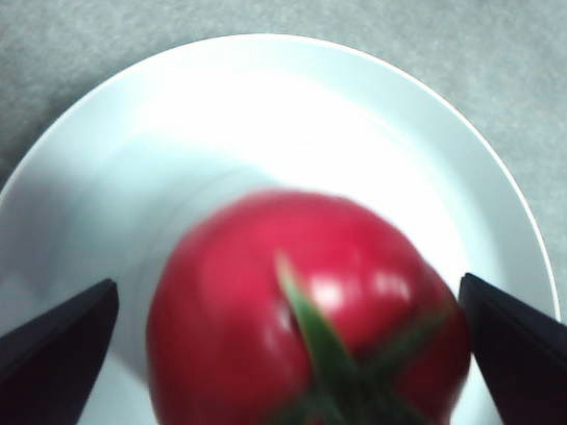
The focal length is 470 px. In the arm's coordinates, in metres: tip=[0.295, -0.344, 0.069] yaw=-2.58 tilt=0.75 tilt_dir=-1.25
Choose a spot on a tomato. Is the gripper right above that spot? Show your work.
Tomato: pixel (292, 341)
Spot straight below the gripper: (294, 289)
Offset right in the picture ~ -0.007 m
Offset up in the picture ~ -0.013 m
Picture right, in the arm's axes = (cos(yaw), sin(yaw)) = (cos(-2.58), sin(-2.58)) = (-0.846, -0.533)
Picture up, in the arm's axes = (-sin(yaw), cos(yaw)) = (0.533, -0.846)
Move = offset right * picture right + offset up * picture up = -0.007 * (-0.846, -0.533) + (-0.013) * (0.533, -0.846) = (-0.001, 0.015) m
New position = tip + move = (0.295, -0.344) + (-0.001, 0.015) = (0.294, -0.329) m
Length of the move = sqrt((-0.001)**2 + 0.015**2) = 0.015 m
Lined up (within 0.02 m)? 0.015 < 0.02, so yes
